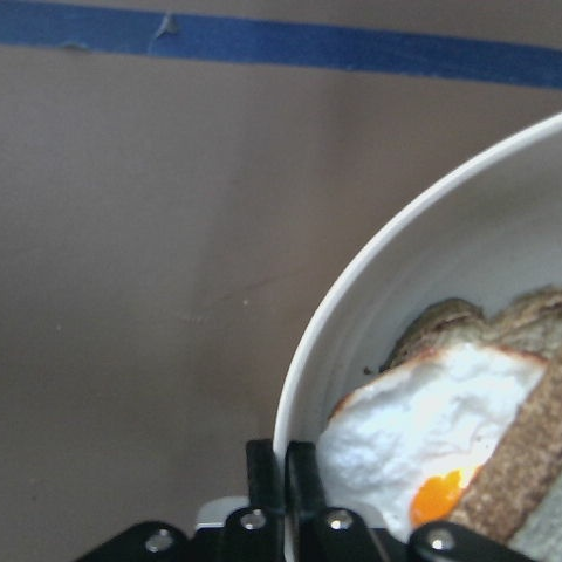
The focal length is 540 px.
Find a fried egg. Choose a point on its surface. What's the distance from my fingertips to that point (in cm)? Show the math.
Where the fingertips would meet: at (278, 477), depth ≈ 16.0 cm
Fried egg: at (405, 441), depth ≈ 15.0 cm
Ahead = object depth - fingertip depth = 15.0 - 16.0 = -1.0 cm
Right of the fingertips ≈ 3.4 cm
Down from the fingertips ≈ -1.4 cm
Distance = sqrt(ahead^2 + right^2 + down^2) = sqrt((-1.0)^2 + 3.4^2 + (-1.4)^2) = 3.8 cm
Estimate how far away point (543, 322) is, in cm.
14.6
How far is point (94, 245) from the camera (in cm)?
14.4
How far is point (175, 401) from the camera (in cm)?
16.0
